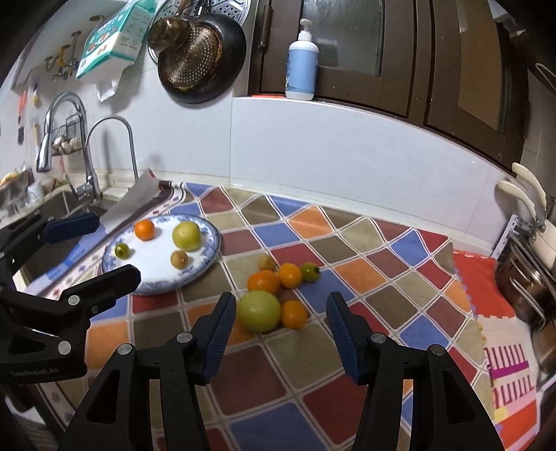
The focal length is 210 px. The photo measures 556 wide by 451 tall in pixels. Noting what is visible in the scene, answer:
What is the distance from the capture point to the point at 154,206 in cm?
45.9

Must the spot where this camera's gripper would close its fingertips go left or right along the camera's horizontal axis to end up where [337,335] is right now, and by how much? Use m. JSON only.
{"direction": "right", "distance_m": 0.026}

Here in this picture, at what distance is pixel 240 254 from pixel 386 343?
11.73 inches

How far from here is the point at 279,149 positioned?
1.355ft

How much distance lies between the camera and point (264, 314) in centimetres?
21.5

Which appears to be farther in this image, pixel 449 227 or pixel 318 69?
pixel 449 227

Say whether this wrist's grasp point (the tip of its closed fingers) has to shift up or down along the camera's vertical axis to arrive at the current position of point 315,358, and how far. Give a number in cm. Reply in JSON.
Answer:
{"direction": "down", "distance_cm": 9.7}

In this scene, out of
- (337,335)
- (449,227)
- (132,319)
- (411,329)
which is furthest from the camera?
(449,227)

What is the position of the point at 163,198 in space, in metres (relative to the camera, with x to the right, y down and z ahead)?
(-0.305, -0.104, 0.491)

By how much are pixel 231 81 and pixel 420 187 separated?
0.449 meters

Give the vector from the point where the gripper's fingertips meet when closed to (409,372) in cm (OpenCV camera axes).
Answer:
(5.0, 1.6, -6.8)

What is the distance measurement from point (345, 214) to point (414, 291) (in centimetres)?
20.3

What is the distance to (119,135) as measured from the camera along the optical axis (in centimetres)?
47.1

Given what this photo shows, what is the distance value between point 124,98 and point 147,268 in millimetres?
535

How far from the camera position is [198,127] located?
0.419 metres

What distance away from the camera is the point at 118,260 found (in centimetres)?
28.5

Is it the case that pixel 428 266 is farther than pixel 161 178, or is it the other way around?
pixel 161 178

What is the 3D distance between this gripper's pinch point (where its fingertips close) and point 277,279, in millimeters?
141

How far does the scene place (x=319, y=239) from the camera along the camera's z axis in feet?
1.334

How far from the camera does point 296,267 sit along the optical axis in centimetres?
29.3

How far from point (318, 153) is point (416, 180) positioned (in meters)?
0.213

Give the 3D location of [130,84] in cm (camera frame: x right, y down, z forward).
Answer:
(-42.7, -43.8, 37.1)

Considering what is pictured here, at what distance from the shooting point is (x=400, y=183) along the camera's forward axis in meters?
0.382

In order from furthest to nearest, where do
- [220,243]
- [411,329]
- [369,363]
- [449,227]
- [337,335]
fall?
[449,227] > [220,243] > [411,329] > [337,335] > [369,363]

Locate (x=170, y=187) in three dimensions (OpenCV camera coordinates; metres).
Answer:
(-0.288, -0.133, 0.493)

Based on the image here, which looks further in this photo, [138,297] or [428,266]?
[428,266]

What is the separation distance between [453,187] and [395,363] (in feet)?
1.535
